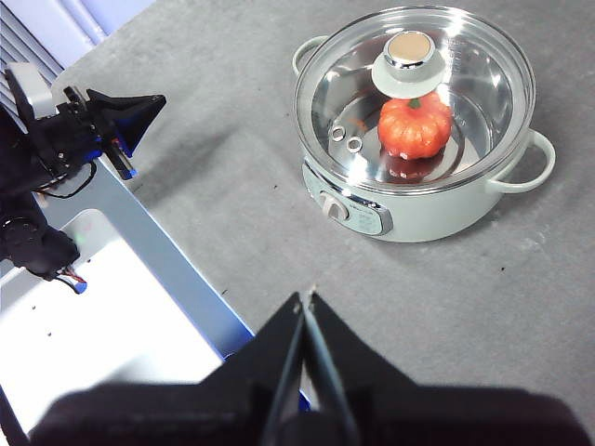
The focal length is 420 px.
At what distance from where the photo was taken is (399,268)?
496 millimetres

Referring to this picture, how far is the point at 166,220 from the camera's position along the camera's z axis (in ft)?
1.91

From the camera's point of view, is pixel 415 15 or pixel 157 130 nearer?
pixel 415 15

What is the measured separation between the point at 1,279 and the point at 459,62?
65.7 cm

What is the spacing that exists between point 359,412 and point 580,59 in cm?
67.2

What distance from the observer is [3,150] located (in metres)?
0.41

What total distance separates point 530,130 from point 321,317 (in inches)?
14.89

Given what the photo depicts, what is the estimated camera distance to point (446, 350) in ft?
1.47

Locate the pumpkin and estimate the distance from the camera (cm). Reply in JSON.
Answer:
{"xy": [416, 125], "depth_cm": 45.6}

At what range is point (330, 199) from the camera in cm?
43.9

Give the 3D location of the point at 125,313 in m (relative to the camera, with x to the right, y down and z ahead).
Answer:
(-0.226, 0.116, 0.532)

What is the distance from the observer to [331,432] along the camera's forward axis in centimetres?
6.5

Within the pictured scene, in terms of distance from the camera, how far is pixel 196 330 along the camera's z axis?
0.51 metres

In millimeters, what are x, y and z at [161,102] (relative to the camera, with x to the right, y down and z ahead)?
(-181, -150, 529)

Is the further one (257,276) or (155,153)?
(155,153)

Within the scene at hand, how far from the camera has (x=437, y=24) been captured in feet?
1.52

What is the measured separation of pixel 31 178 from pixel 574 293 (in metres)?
0.59

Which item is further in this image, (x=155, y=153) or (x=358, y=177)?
(x=155, y=153)
